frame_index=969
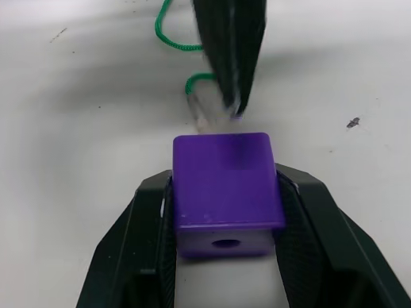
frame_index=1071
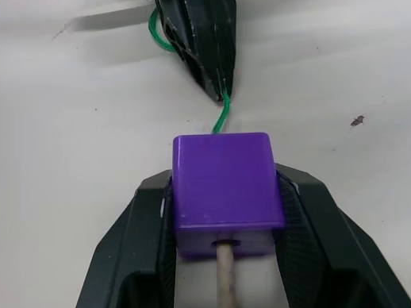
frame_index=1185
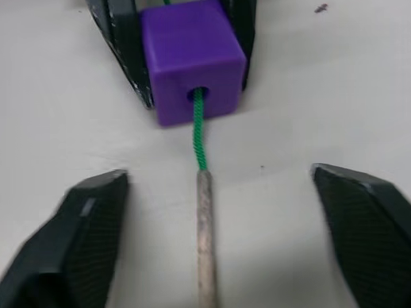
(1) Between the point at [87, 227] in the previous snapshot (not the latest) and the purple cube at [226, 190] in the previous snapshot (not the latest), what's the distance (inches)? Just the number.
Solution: 2.1
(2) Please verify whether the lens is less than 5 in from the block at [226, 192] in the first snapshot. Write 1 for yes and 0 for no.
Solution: 1
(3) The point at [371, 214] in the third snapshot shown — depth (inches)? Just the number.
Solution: 2.9
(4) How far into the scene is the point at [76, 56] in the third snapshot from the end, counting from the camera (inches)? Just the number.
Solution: 6.2
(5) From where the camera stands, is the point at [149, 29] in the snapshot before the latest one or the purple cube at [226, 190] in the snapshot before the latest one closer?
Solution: purple cube at [226, 190] in the snapshot before the latest one
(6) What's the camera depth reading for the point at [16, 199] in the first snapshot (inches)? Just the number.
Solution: 4.4
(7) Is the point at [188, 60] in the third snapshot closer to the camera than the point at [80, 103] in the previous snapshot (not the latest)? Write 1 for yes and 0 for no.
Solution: 1
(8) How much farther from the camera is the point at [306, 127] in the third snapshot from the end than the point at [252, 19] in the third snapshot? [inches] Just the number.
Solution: 0.9
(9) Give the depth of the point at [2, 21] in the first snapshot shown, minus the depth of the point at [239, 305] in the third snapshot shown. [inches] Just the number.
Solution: 3.6
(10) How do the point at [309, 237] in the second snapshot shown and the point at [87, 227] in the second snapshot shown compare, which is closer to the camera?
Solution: point at [309, 237] in the second snapshot shown
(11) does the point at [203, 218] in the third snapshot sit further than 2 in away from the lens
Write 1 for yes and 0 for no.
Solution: 1
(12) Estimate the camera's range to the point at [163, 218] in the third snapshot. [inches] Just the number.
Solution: 3.9
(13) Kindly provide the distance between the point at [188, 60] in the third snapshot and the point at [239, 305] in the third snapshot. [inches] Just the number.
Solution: 2.8
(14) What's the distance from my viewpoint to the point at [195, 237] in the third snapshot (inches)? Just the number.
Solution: 3.7
